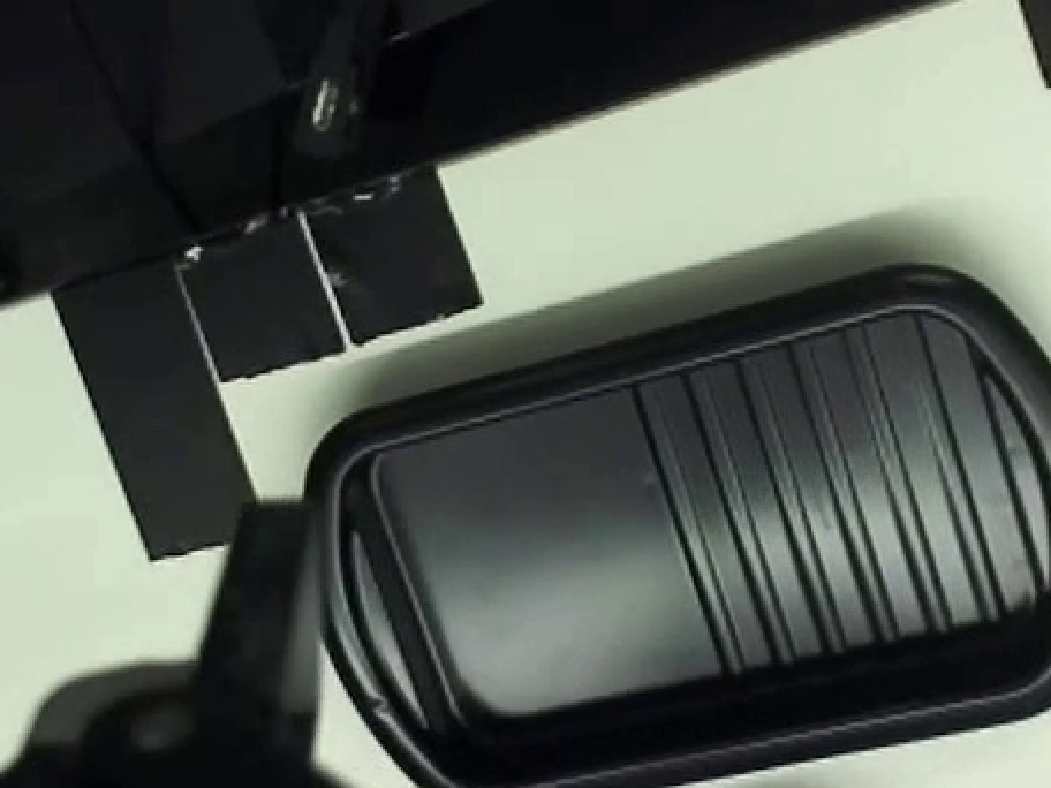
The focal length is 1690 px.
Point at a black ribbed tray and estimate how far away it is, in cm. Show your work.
Location: (715, 533)
Edge pixels: (666, 329), (750, 770)
Apparent span = sqrt((750 - 666)**2 + (770 - 329)**2) = 449 px
Actual span ~ 15.2 cm
Depth = focal length * actual span / apparent span = 1690 * 15.2 / 449 = 57.2 cm
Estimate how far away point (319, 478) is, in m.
0.585
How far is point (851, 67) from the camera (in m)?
0.525
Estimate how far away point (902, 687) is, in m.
0.553
